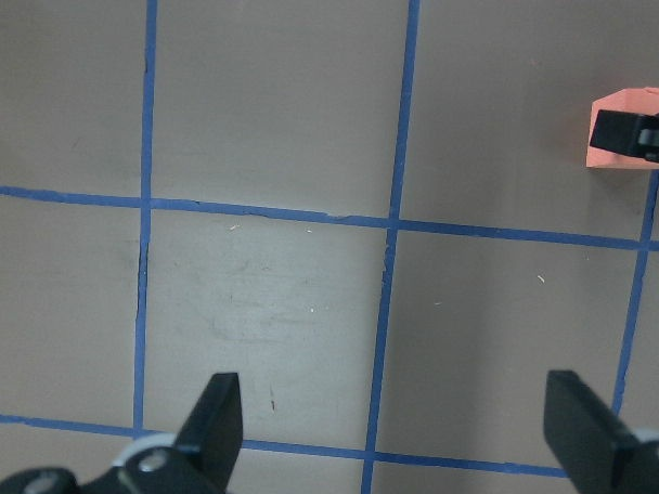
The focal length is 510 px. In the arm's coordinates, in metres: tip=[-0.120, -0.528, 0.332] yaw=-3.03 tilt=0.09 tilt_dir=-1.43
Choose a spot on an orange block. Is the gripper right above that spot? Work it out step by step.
Orange block: at (648, 100)
Spot straight below the gripper: (377, 259)
Offset right in the image ≈ 0.219 m
Offset up in the image ≈ 0.134 m
Image right, in the arm's axes = (cos(yaw), sin(yaw)) = (cos(-3.03), sin(-3.03)) = (-0.994, -0.111)
Image up, in the arm's axes = (-sin(yaw), cos(yaw)) = (0.111, -0.994)
Move = offset right * image right + offset up * image up = 0.219 * (-0.994, -0.111) + 0.134 * (0.111, -0.994) = (-0.203, -0.158) m
New position = tip + move = (-0.120, -0.528) + (-0.203, -0.158) = (-0.323, -0.686) m
Distance to move = sqrt((-0.203)^2 + (-0.158)^2) = 0.257 m
Lined up (within 0.02 m)? 0.257 >= 0.02, so no
